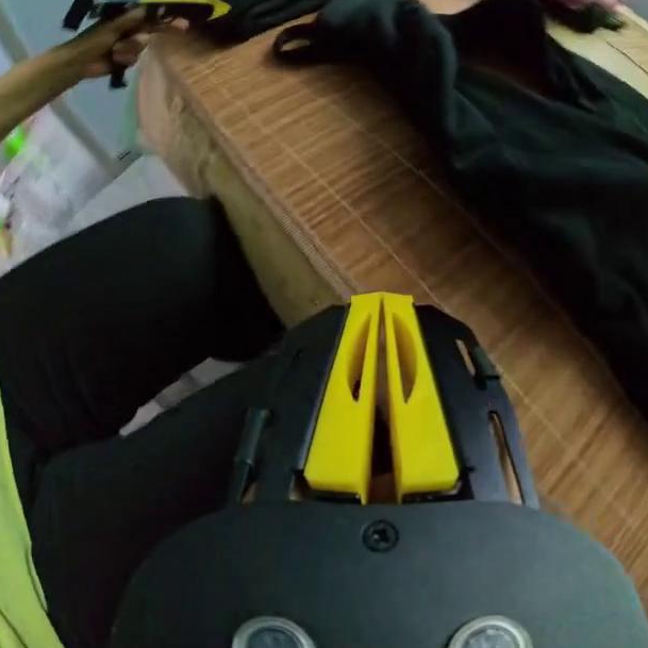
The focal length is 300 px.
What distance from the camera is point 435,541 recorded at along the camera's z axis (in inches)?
1.66

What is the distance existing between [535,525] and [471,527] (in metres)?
0.01

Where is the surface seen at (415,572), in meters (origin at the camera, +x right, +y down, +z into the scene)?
(0.013, 0.043, 0.039)

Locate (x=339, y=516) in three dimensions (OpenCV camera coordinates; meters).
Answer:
(0.001, 0.036, 0.049)

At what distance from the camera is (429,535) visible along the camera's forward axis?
0.04 m

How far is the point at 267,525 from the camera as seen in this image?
1.98 inches

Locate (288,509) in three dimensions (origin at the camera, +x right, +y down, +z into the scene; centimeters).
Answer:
(-0.8, 3.6, 5.2)

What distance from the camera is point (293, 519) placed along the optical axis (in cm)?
5.0

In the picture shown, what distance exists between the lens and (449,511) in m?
0.05

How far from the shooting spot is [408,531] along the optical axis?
0.04 m

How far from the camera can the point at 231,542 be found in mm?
48

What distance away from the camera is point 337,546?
4.5 cm

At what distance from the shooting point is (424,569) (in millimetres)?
39
